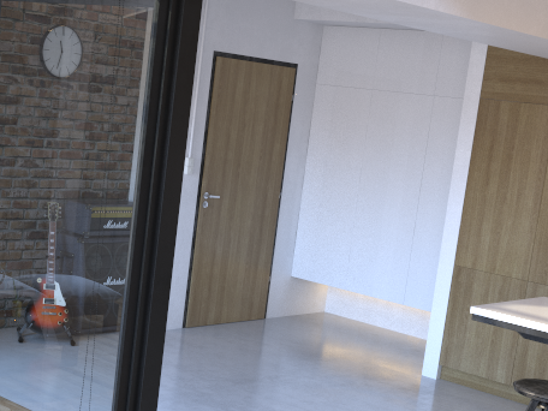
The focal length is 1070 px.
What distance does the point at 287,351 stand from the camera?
7.88m

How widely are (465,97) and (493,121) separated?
0.90 feet

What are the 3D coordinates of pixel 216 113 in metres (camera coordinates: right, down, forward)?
(-0.43, -0.69, 8.11)

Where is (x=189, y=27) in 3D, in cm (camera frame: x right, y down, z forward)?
(-32, -68, 408)

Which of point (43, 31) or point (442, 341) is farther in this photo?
point (442, 341)

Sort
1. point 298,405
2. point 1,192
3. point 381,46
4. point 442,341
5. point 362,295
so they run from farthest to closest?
point 362,295
point 381,46
point 442,341
point 298,405
point 1,192

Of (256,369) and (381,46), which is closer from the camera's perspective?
(256,369)

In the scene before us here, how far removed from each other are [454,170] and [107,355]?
13.1ft

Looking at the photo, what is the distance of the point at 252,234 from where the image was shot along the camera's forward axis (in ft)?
28.4

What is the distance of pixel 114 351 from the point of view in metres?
4.16

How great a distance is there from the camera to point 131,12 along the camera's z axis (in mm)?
3987

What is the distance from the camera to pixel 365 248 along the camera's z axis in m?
8.66

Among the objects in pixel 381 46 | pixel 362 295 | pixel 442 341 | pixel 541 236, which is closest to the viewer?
pixel 541 236

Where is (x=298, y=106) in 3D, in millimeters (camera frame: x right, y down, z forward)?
(198, -813, 8867)

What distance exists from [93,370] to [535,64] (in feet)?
13.8

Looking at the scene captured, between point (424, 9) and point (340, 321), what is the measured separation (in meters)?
5.15

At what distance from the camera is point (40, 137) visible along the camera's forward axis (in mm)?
3860

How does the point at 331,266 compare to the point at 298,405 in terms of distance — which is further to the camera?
the point at 331,266

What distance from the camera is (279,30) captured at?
853cm

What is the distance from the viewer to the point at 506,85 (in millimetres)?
7299

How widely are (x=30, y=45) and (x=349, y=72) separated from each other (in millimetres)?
5226

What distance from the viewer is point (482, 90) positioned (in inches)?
292

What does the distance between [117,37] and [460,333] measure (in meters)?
4.27
